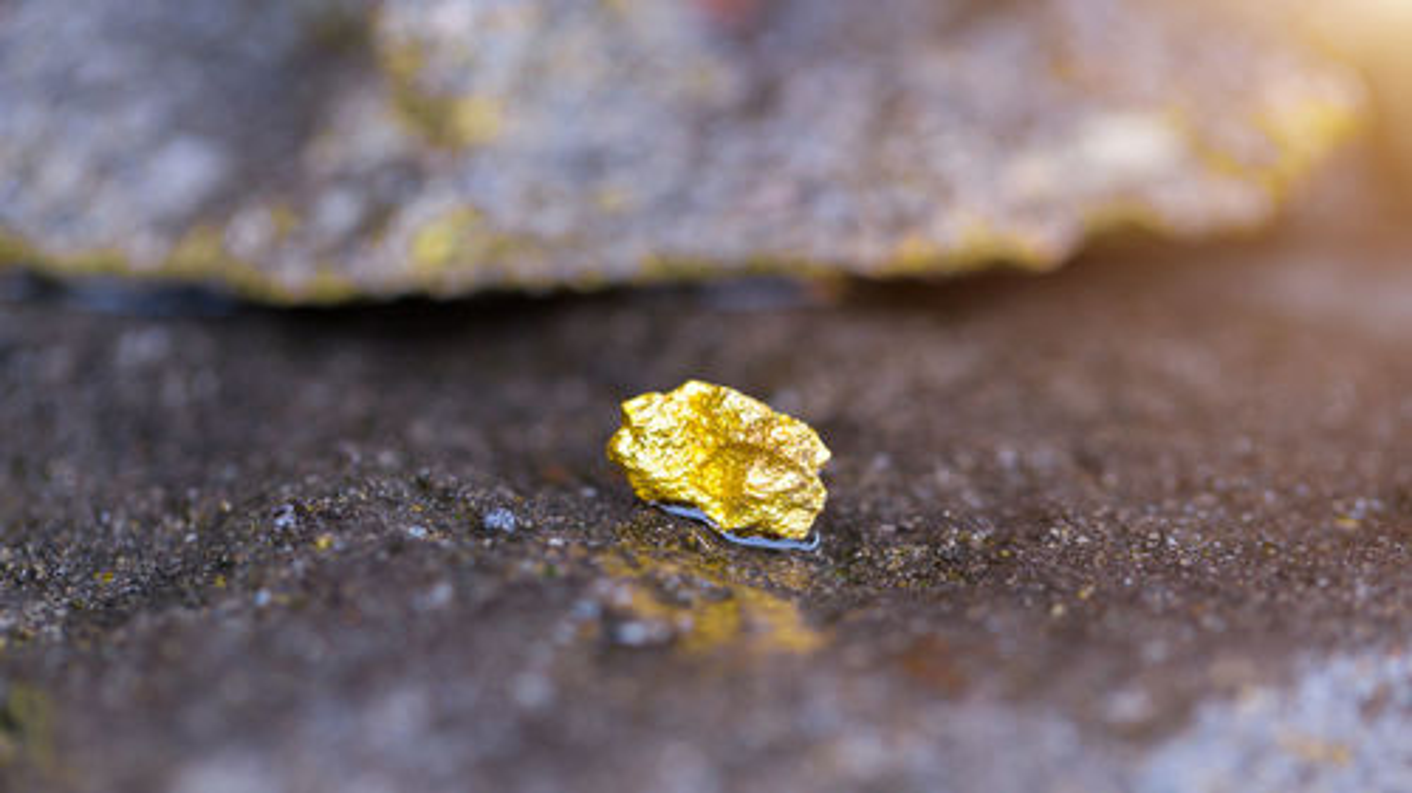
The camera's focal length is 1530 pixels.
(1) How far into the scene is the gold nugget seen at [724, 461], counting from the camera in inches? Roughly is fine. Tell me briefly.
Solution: About 4 in from the camera.
